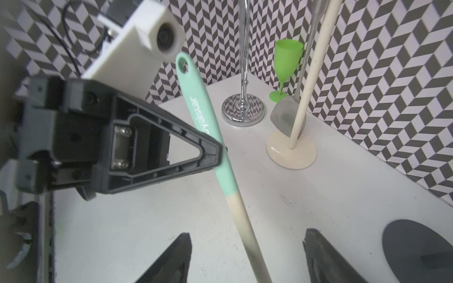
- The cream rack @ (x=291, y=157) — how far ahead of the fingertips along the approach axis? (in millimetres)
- 311 millimetres
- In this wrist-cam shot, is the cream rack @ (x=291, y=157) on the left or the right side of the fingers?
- right
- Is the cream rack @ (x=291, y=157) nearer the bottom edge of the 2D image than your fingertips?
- no
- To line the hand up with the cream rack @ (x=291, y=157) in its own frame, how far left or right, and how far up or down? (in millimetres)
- right by 152 millimetres, down by 130 millimetres
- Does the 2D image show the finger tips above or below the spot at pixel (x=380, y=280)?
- above
